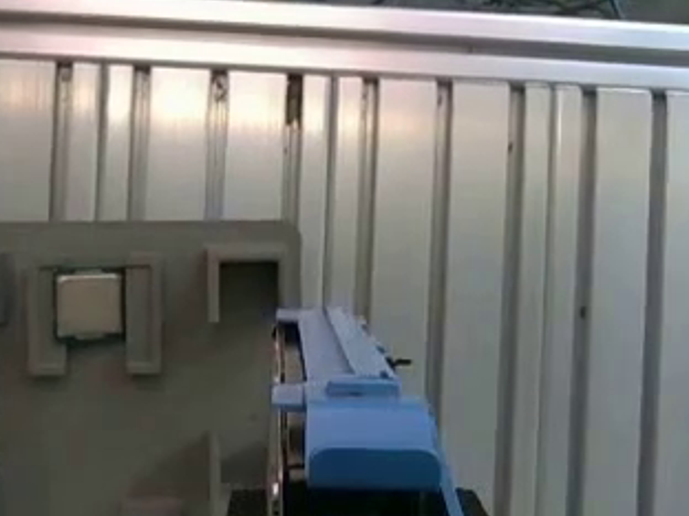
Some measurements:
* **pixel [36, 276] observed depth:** 16.8 inches.
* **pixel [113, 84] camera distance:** 17.4 inches.
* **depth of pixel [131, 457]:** 17.5 inches.
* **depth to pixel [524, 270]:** 18.9 inches.
